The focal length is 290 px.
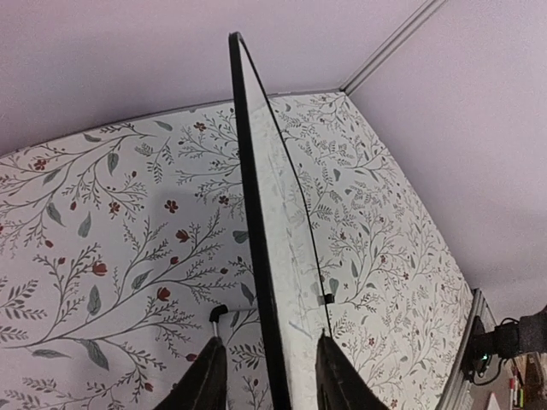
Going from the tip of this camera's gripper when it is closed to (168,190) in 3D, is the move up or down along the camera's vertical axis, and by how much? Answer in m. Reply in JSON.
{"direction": "up", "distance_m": 0.064}

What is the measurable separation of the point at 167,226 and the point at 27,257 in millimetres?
166

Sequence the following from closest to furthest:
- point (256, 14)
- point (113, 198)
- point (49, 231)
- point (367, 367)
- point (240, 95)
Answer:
1. point (240, 95)
2. point (49, 231)
3. point (113, 198)
4. point (256, 14)
5. point (367, 367)

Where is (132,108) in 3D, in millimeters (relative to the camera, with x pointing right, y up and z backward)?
(-195, 130, -365)

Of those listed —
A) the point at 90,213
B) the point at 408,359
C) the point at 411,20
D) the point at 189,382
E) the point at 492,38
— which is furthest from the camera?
the point at 411,20

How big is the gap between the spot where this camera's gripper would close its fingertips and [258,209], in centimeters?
5.0

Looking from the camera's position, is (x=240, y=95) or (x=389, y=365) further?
(x=389, y=365)

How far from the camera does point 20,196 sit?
0.24 m

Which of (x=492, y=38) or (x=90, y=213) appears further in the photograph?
(x=492, y=38)

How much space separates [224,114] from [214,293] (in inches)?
11.37

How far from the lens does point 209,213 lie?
0.37 meters

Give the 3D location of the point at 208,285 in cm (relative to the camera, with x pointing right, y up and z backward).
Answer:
(-7.2, -9.7, -32.1)

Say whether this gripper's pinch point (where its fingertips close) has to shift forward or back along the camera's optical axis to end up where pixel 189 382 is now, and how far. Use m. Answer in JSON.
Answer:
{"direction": "back", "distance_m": 0.030}

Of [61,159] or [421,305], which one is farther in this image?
[421,305]

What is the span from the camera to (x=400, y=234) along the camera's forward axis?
579mm

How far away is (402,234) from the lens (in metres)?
0.59

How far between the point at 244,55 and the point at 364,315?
1.350 feet

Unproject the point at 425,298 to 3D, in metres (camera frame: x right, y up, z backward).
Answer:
(0.325, -0.205, -0.531)

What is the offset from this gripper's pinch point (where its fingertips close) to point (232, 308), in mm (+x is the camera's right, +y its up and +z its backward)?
(-44, -74, -228)

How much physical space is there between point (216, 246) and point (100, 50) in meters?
0.27

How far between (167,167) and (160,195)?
43 mm

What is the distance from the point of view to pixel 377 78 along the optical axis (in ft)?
2.40

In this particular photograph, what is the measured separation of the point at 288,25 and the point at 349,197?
0.33 m

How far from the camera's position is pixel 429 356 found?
46.0cm

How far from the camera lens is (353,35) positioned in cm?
53.5

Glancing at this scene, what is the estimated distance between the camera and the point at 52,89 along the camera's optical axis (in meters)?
0.24

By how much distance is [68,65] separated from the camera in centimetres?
23.0
